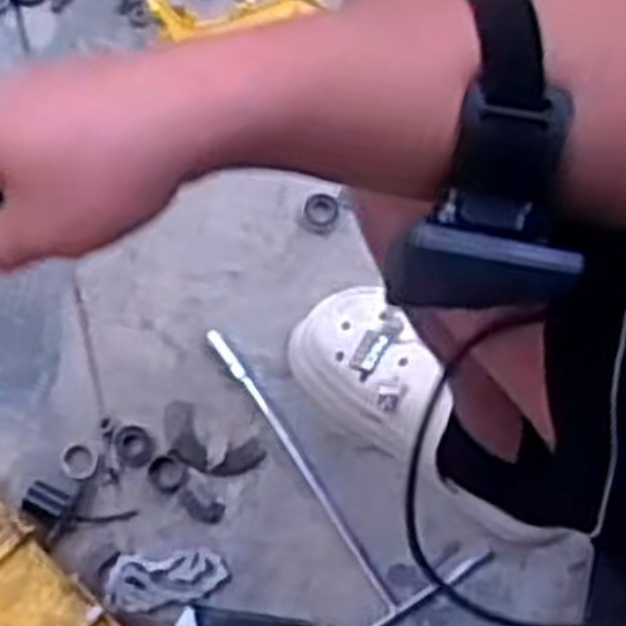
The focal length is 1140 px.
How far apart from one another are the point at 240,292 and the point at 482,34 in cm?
62.0

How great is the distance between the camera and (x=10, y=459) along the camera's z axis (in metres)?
0.950

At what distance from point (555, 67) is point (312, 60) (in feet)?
0.273

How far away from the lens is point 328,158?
434mm

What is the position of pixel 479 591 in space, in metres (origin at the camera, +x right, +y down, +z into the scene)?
(0.137, 0.228, 0.931)

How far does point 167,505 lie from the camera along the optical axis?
94.4 cm

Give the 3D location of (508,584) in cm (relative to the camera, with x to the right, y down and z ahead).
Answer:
(16.1, 22.4, 93.6)

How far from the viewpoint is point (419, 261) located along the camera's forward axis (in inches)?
17.31

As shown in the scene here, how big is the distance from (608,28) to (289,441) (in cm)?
60.2

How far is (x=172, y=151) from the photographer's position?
425mm

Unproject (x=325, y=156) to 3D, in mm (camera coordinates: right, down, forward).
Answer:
(4, -56, 435)

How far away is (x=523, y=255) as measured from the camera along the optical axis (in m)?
0.440

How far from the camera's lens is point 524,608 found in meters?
0.930

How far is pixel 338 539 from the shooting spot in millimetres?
942

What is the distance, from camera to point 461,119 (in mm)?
418

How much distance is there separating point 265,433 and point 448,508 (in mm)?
166

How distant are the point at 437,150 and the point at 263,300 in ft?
1.978
